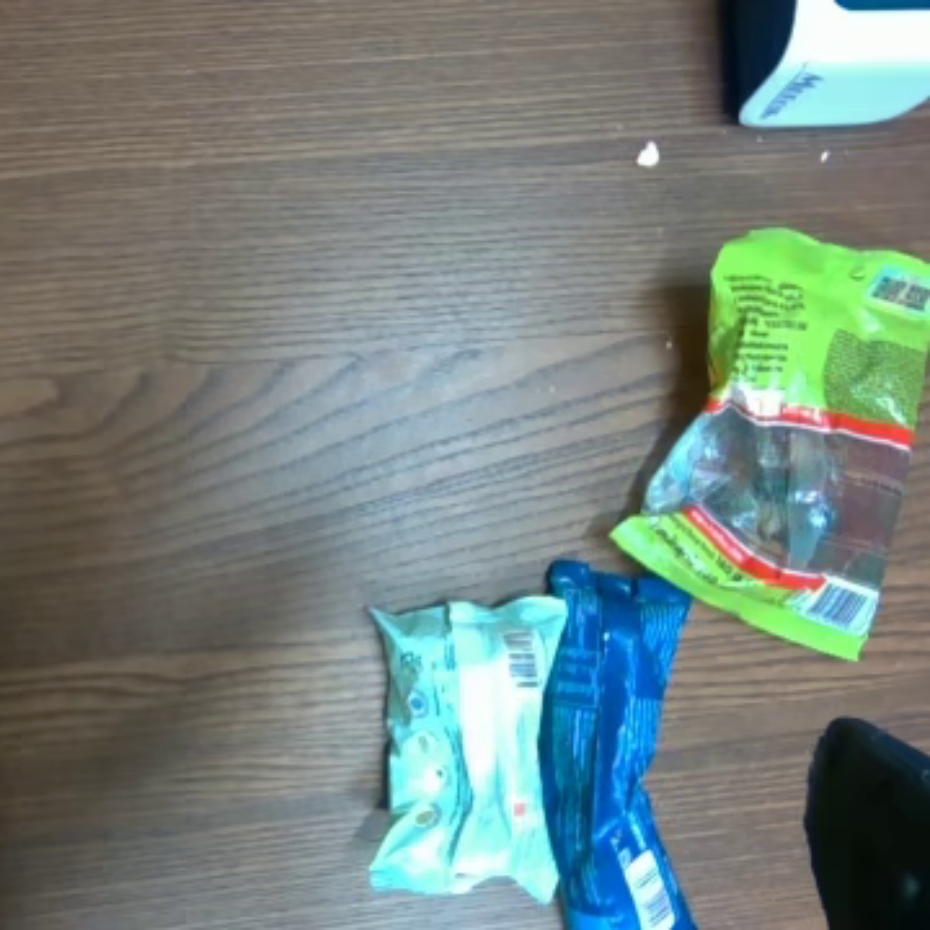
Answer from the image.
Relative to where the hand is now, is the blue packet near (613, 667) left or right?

Right!

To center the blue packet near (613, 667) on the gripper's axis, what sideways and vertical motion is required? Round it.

Go 11 centimetres right and 16 centimetres down.

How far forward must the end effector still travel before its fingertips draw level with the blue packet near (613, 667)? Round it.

Still 21 centimetres.

